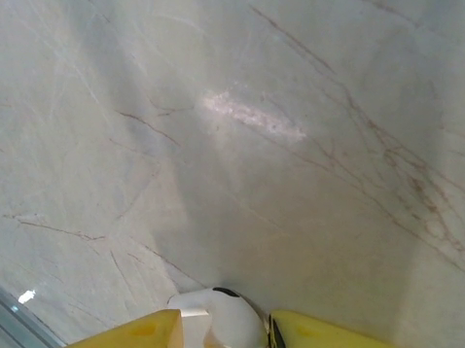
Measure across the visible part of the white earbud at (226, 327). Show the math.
True span ≈ 1.5 cm
Endpoints: (204, 345), (253, 307)
Span in the image = √((253 - 204)² + (345 - 307)²) = 62 px
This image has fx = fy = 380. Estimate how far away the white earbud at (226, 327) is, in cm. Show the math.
Distance = focal length × true span / span in the image = 380 × 1.5 / 62 = 9.2 cm
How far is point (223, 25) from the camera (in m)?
0.068
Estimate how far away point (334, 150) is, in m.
0.066
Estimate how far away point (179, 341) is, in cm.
8.9
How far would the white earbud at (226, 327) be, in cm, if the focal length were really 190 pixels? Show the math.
Distance = focal length × true span / span in the image = 190 × 1.5 / 62 = 4.6 cm
